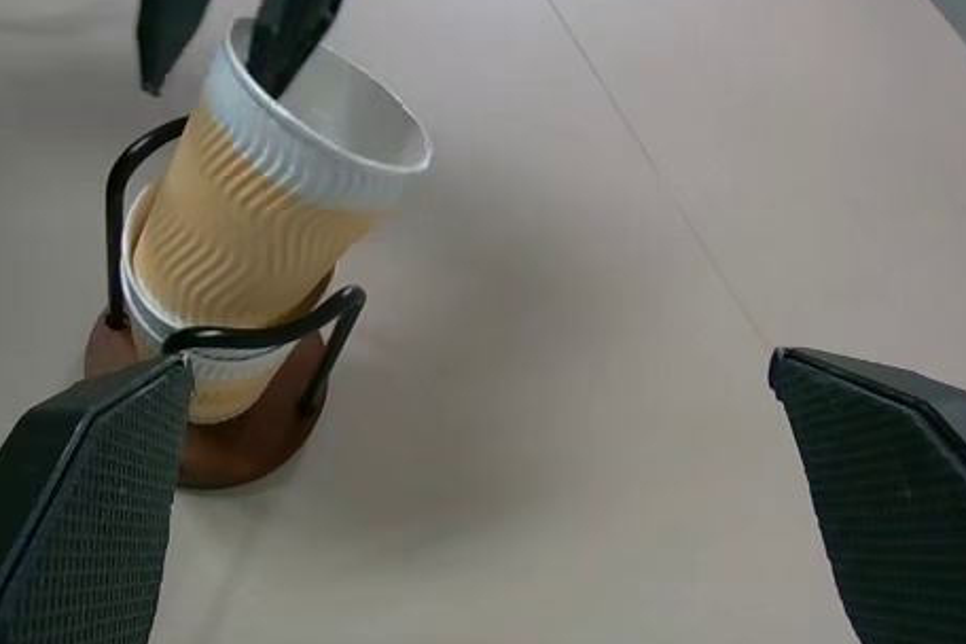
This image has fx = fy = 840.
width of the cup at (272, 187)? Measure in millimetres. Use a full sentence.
Measured across, the cup at (272, 187) comes to 59 millimetres.
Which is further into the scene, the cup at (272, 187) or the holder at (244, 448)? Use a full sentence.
Looking at the cup at (272, 187) and the holder at (244, 448), the one further back is the holder.
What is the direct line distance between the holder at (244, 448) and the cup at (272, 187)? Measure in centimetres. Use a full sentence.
A straight line from the holder at (244, 448) to the cup at (272, 187) would be 15.4 centimetres long.
